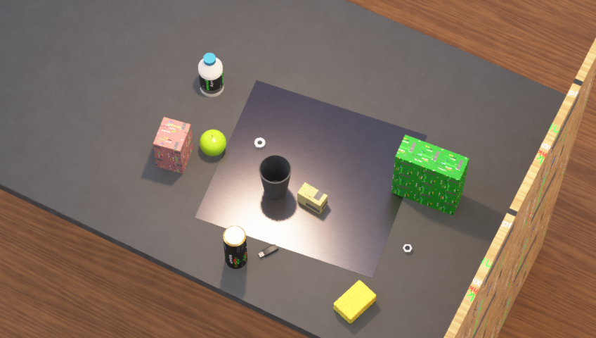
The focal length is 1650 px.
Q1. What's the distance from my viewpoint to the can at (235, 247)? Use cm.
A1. 378 cm

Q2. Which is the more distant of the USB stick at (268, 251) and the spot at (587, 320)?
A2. the spot at (587, 320)

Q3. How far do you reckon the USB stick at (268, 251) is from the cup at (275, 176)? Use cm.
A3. 19 cm

